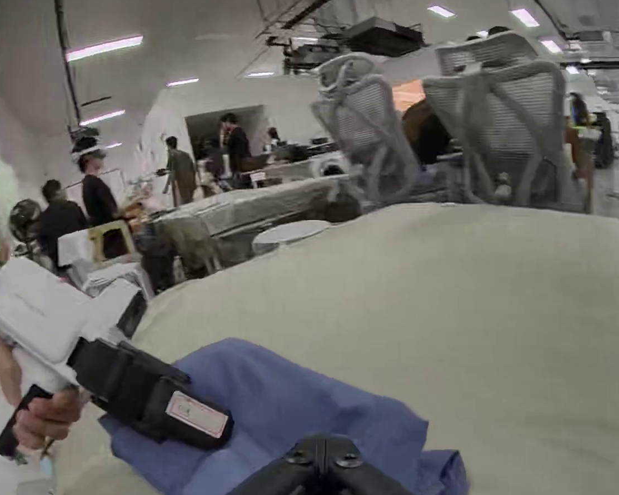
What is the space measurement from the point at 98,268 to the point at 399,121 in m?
1.81

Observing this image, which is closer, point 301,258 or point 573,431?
point 573,431

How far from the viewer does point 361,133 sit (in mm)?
1374

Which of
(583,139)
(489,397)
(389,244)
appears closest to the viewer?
(489,397)

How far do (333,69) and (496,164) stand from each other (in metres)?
0.81

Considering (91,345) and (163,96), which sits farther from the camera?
(163,96)

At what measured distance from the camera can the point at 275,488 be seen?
0.06 meters

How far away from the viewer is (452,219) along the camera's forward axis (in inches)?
31.87

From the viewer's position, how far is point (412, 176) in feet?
4.42

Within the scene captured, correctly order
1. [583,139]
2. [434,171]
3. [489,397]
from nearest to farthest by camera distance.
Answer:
1. [489,397]
2. [583,139]
3. [434,171]

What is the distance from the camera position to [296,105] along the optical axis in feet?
23.02

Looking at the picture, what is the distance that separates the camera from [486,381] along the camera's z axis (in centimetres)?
23.2

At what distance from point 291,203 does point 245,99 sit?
5838 millimetres

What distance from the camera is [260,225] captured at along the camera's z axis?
170.5 centimetres

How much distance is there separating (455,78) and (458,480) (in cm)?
104.7

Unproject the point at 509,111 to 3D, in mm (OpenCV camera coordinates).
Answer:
(612, -453, 816)

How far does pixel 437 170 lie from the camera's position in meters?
1.46

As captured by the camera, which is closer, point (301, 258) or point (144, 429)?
point (144, 429)

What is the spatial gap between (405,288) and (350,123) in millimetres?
1115

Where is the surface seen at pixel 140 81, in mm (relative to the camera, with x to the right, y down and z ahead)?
(-3788, -3836, 5963)

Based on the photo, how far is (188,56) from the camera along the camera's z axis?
6153 millimetres

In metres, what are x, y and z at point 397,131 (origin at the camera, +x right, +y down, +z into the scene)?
(0.369, -0.508, 1.286)

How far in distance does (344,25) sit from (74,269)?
24.904ft
